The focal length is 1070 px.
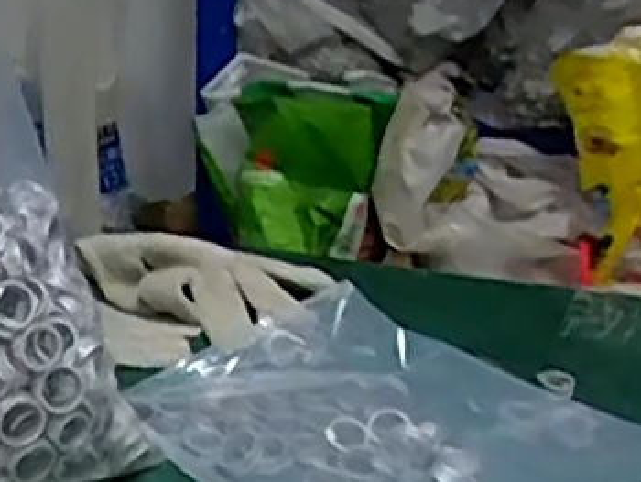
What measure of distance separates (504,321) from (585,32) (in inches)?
53.64

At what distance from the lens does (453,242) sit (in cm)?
167.4

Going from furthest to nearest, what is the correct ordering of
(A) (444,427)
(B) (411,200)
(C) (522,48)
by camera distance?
(C) (522,48), (B) (411,200), (A) (444,427)

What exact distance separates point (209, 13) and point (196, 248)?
1437mm

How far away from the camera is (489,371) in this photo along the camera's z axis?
676mm

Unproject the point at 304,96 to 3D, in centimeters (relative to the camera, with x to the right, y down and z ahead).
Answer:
(-2.8, -25.2, 187.3)

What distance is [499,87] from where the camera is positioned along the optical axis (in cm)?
210.1

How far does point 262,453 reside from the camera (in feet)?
2.050

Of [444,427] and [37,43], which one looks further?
[37,43]

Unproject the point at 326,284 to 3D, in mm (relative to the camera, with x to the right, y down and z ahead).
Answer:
(5, 33, 810)

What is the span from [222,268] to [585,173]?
1.120 meters

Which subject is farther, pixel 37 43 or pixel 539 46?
pixel 539 46

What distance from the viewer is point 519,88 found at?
6.745 feet

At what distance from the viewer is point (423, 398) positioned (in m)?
0.655

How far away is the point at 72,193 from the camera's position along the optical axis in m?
0.834

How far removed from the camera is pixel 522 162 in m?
1.836

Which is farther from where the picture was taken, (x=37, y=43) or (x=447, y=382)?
(x=37, y=43)

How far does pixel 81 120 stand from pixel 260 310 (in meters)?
0.206

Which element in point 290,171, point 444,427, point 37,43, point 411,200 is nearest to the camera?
point 444,427

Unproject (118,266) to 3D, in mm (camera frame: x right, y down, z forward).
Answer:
(-151, 19, 793)

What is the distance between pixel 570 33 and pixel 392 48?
34.0 cm

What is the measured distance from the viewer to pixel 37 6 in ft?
2.601

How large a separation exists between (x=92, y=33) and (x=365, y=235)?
41.55 inches
